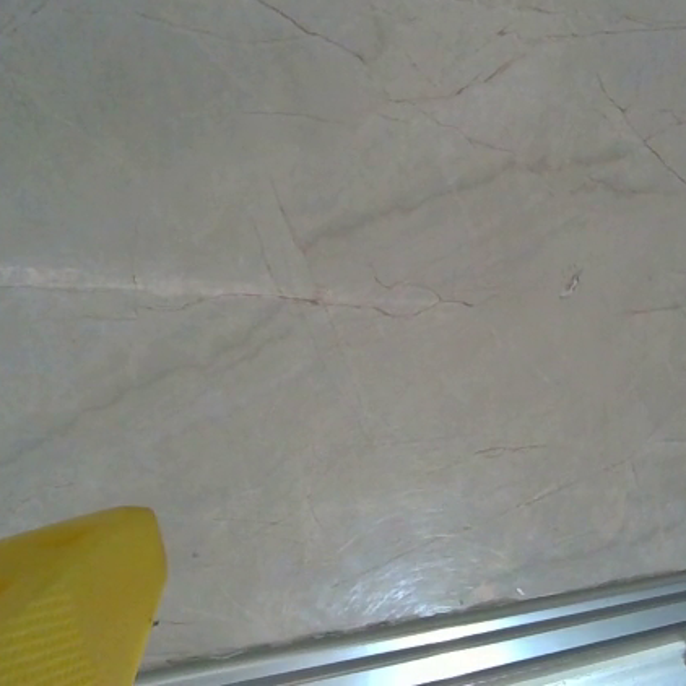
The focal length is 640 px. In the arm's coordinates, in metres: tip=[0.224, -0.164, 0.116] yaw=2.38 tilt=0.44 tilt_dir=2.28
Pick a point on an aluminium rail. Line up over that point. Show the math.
Aluminium rail: pixel (460, 646)
Spot straight below the gripper: (278, 269)
Error right in the image ≈ 0.061 m
Error up in the image ≈ -0.214 m
Image right, in the arm's axes = (cos(yaw), sin(yaw)) = (cos(2.38), sin(2.38)) = (-0.724, 0.690)
Image up, in the arm's axes = (-sin(yaw), cos(yaw)) = (-0.690, -0.724)
Move = error right * image right + error up * image up = 0.061 * (-0.724, 0.690) + (-0.214) * (-0.690, -0.724) = (0.103, 0.197) m
New position = tip + move = (0.224, -0.164) + (0.103, 0.197) = (0.327, 0.033) m
Distance to move = sqrt(0.103^2 + 0.197^2) = 0.222 m
Lined up to begin with (within 0.02 m)? 0.222 >= 0.02, so no
